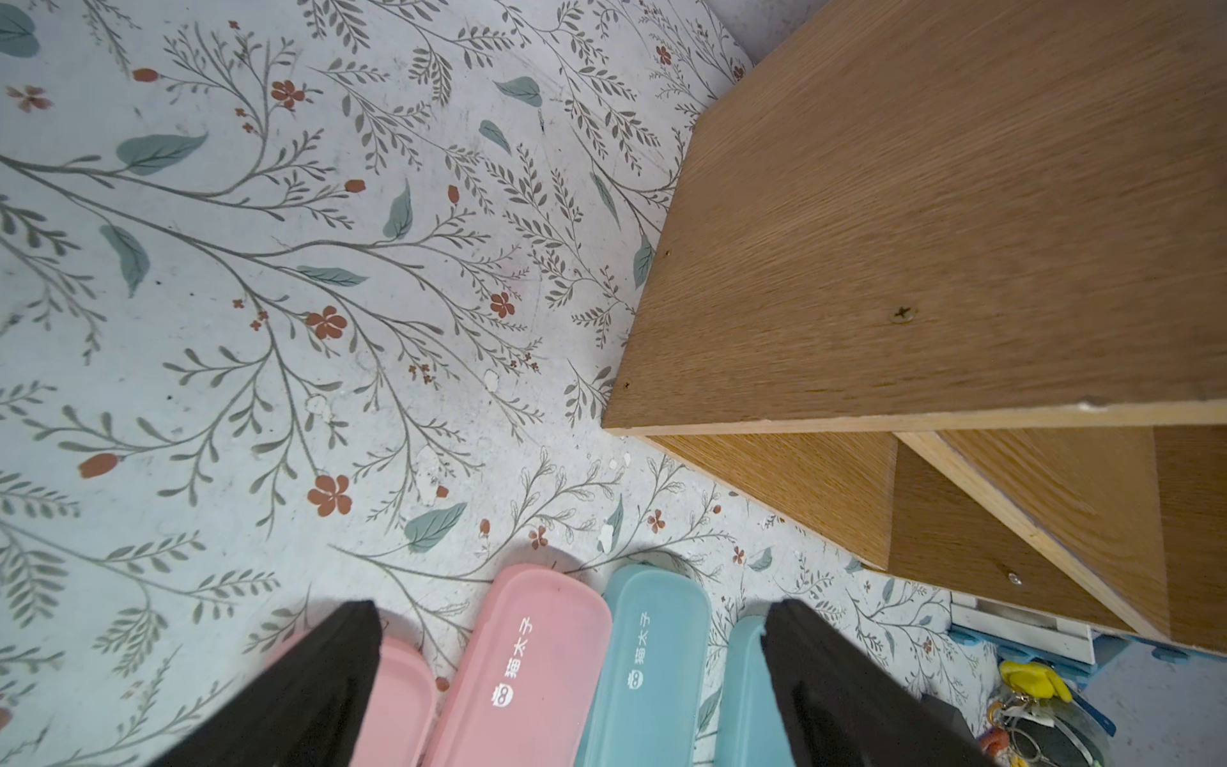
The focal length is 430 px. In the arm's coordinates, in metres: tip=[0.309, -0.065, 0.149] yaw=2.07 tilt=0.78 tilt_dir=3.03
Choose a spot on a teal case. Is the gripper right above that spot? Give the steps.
Teal case: pixel (645, 704)
Where the gripper would land: (445, 523)
Gap right in the image: about 0.108 m
Gap up in the image: about -0.100 m
Image right, in the arm's axes = (cos(yaw), sin(yaw)) = (cos(2.07), sin(2.07)) = (-0.479, 0.878)
Image up, in the arm's axes = (-sin(yaw), cos(yaw)) = (-0.878, -0.479)
Move = gap right * image right + gap up * image up = 0.108 * (-0.479, 0.878) + (-0.100) * (-0.878, -0.479) = (0.036, 0.143) m
New position = tip + move = (0.309, -0.065) + (0.036, 0.143) = (0.345, 0.078) m
Distance to move = sqrt(0.036^2 + 0.143^2) = 0.147 m
Lined up (within 0.02 m)? 0.147 >= 0.02, so no
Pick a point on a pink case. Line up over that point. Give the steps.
Pink case: pixel (513, 720)
Where the gripper would land: (445, 523)
Gap right in the image: about 0.030 m
Gap up in the image: about -0.086 m
Image right, in the arm's axes = (cos(yaw), sin(yaw)) = (cos(2.07), sin(2.07)) = (-0.479, 0.878)
Image up, in the arm's axes = (-sin(yaw), cos(yaw)) = (-0.878, -0.479)
Move = gap right * image right + gap up * image up = 0.030 * (-0.479, 0.878) + (-0.086) * (-0.878, -0.479) = (0.061, 0.068) m
New position = tip + move = (0.309, -0.065) + (0.061, 0.068) = (0.370, 0.003) m
Distance to move = sqrt(0.061^2 + 0.068^2) = 0.091 m
Lined up already (within 0.02 m)? 0.091 >= 0.02, so no
